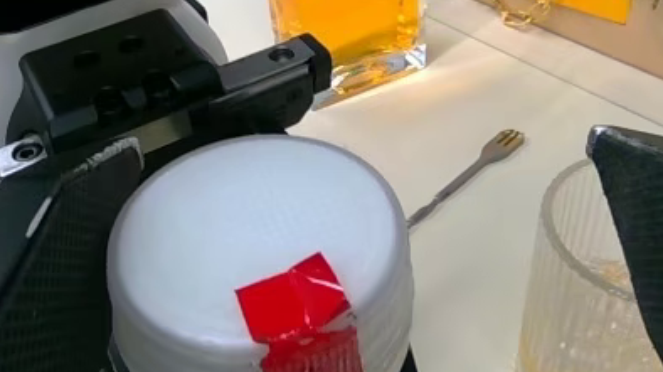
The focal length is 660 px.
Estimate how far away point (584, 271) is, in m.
0.195
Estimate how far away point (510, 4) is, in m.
0.470
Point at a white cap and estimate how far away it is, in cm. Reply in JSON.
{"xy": [244, 207], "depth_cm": 9.1}
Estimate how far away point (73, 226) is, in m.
0.076
